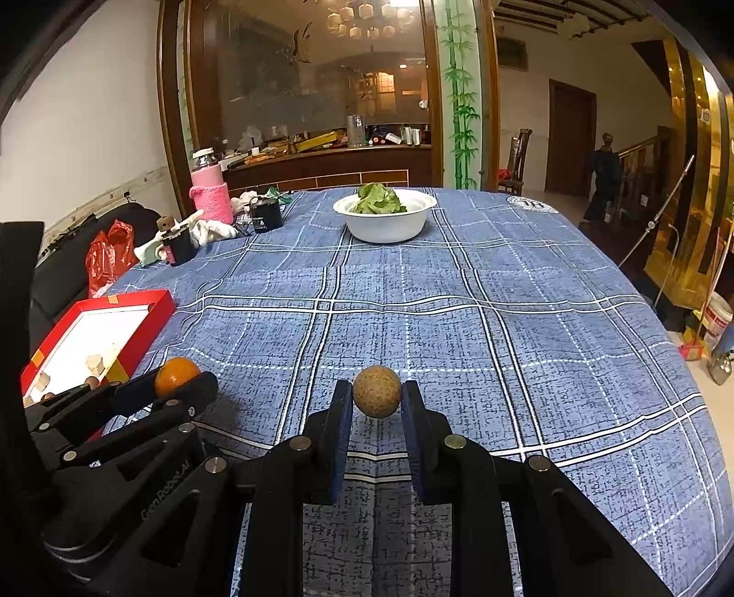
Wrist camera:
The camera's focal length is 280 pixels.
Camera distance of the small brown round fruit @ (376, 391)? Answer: ~0.110 meters
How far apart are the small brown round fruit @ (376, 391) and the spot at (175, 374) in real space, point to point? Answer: ~0.117 meters
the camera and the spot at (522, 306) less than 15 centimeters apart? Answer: No
